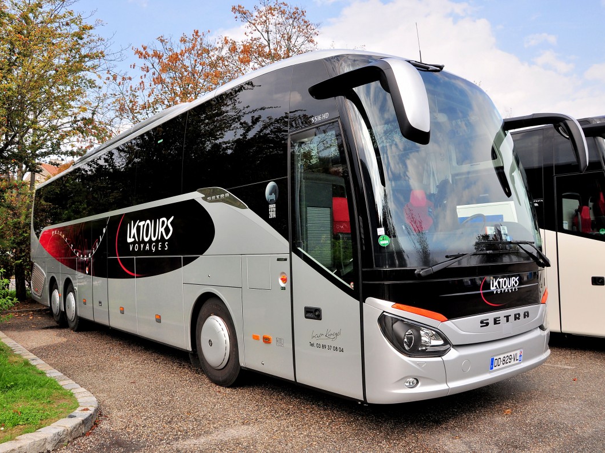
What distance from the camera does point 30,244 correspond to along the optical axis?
637 inches

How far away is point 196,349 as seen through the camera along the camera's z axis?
22.2 ft

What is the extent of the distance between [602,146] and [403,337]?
506 centimetres

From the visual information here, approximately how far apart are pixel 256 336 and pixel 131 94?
2169 centimetres

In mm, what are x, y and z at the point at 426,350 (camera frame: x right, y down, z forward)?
(979, 983, 4163)

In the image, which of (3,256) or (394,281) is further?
(3,256)

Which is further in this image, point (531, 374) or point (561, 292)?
point (561, 292)

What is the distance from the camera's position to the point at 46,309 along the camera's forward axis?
16043mm

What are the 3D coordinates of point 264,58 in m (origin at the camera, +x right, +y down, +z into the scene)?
(-1.82, -8.10, 25.15)

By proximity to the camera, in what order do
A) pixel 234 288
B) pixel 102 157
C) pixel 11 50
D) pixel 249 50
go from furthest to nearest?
pixel 249 50 → pixel 11 50 → pixel 102 157 → pixel 234 288

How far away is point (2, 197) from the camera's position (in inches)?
586

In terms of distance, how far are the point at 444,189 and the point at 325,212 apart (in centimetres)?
105

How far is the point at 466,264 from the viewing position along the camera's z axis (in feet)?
14.4

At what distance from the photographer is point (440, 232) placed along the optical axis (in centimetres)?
436

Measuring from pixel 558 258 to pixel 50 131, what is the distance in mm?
15257

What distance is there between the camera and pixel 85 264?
33.7 feet

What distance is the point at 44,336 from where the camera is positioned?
10548 mm

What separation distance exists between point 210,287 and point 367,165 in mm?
2889

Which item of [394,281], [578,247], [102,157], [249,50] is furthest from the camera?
[249,50]

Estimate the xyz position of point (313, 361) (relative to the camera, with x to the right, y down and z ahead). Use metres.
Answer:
(0.10, 1.23, 4.75)

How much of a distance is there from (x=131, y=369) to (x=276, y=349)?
3.13 meters

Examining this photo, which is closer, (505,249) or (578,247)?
(505,249)

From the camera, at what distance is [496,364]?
452 centimetres
